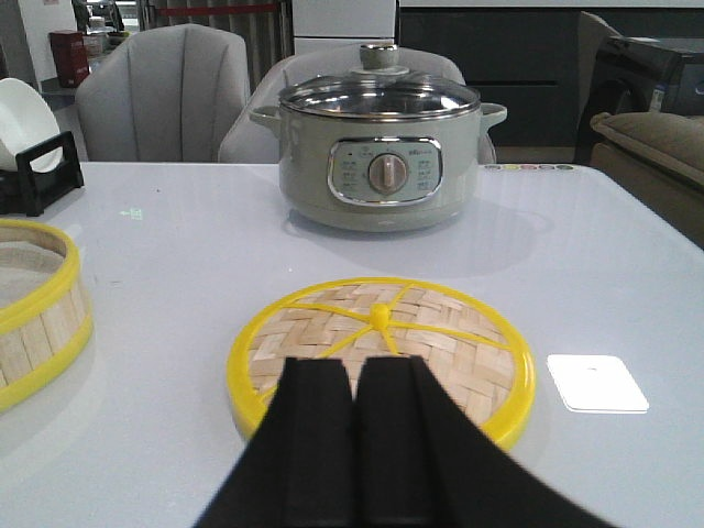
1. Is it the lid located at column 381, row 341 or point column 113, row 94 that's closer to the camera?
The lid located at column 381, row 341
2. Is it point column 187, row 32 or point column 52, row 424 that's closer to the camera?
Point column 52, row 424
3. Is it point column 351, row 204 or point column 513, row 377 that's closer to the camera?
Point column 513, row 377
